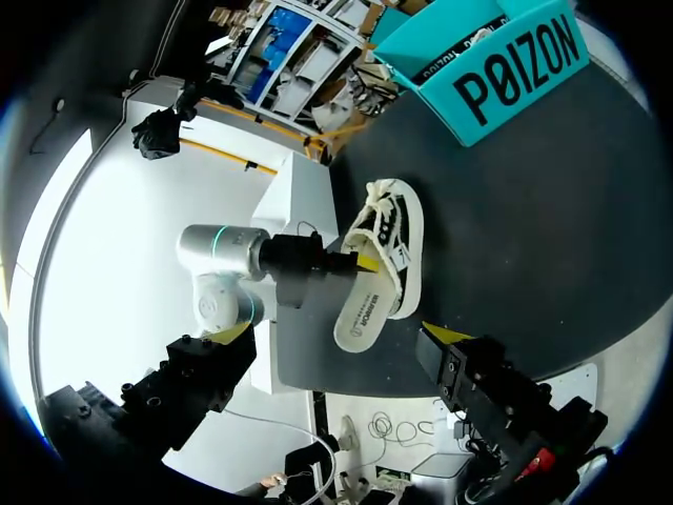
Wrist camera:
* **relative depth point <427, 162> wrt point <497, 259>:** 14 cm.
* **relative depth point <326, 160> wrt point <471, 203>:** 200 cm.
* **point <495, 276> camera depth:** 25 cm.
* **camera proximity point <426, 266> vs point <451, 296>:** Point <451, 296>.
* **Euclidean point <451, 296>–point <326, 160>:** 228 cm.
* **estimated 3D distance, point <495, 276> to point <471, 203>:** 12 cm.
